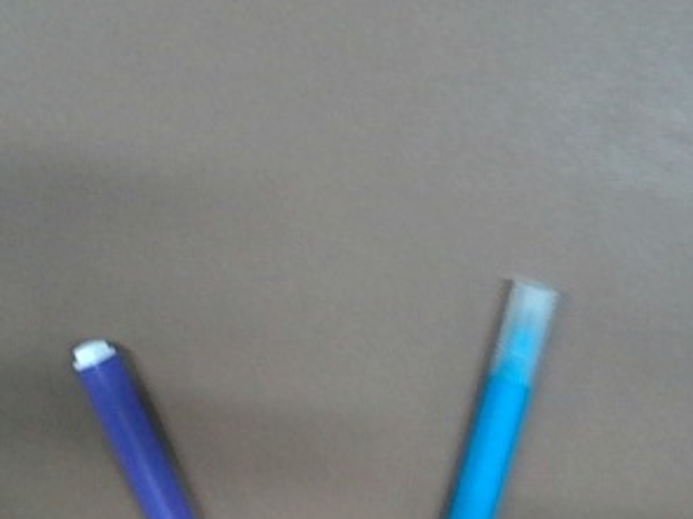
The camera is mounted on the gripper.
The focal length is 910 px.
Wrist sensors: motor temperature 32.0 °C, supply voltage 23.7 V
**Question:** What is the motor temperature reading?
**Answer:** 32.0 °C

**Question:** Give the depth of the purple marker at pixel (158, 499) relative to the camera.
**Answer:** 12.5 inches

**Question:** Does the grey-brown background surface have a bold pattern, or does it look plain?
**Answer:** Plain, no bold pattern

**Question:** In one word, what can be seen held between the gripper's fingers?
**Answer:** Nothing

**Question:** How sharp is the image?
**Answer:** The image is soft and somewhat blurry.

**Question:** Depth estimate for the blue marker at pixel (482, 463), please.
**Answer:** 12.5 inches

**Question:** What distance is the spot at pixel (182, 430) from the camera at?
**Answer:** 12.9 inches

